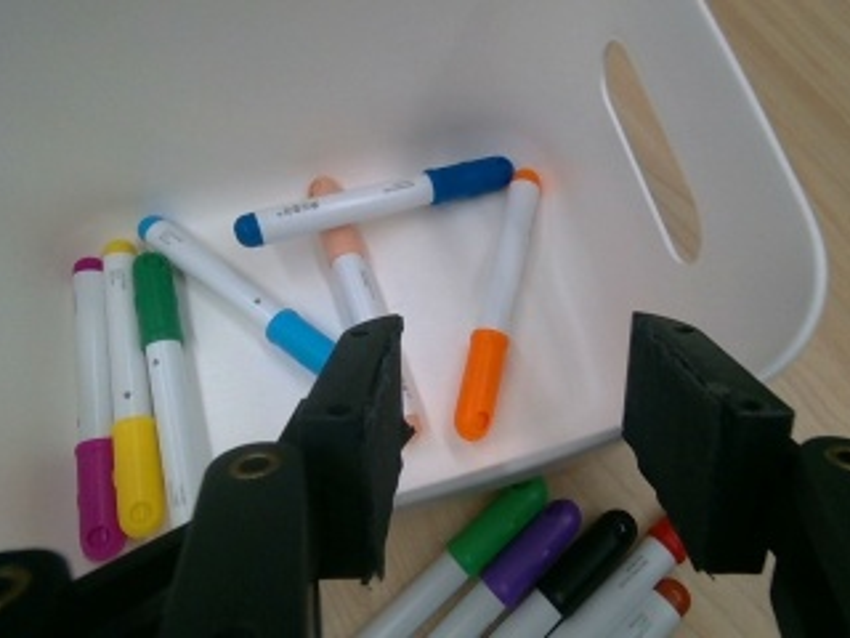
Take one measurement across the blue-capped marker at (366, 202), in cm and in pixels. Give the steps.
True size ~ 13.3 cm
Opposite edges: (233, 232), (513, 170)
Size in pixels = sqrt((513 - 233)**2 + (232 - 170)**2) = 287 px
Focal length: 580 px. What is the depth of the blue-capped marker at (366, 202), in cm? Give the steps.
Distance = focal length * true size / size in pixels = 580 * 13.3 / 287 = 26.9 cm
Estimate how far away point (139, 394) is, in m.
0.238
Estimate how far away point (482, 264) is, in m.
0.276
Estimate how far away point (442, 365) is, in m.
0.261
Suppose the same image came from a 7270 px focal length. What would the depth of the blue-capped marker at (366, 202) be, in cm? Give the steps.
Distance = focal length * true size / size in pixels = 7270 * 13.3 / 287 = 336.9 cm
